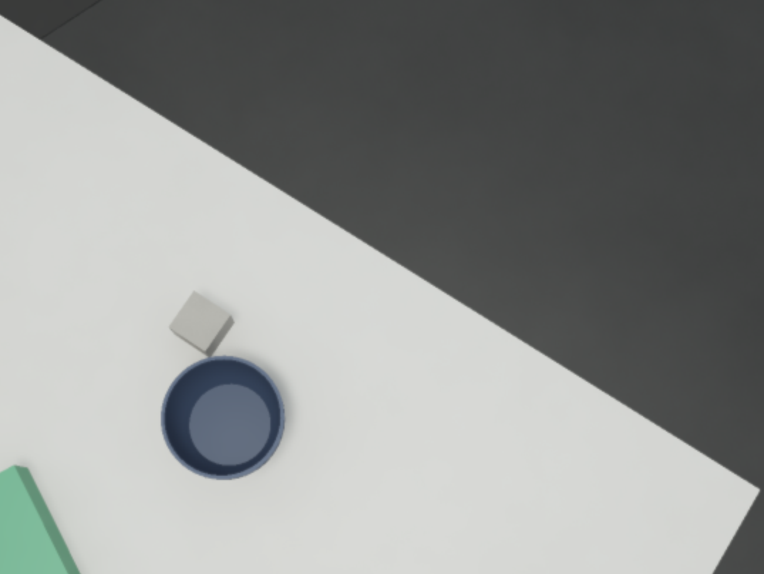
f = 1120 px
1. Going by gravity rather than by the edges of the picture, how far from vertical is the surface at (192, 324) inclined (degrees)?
90°.
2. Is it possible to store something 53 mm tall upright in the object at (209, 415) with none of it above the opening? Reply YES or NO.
NO.
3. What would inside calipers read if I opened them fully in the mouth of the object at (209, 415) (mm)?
47 mm.
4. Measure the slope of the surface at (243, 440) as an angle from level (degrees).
0°.
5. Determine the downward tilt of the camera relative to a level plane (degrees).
77°.
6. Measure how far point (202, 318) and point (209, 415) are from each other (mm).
42 mm.
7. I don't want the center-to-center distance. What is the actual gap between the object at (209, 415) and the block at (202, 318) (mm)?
7 mm.
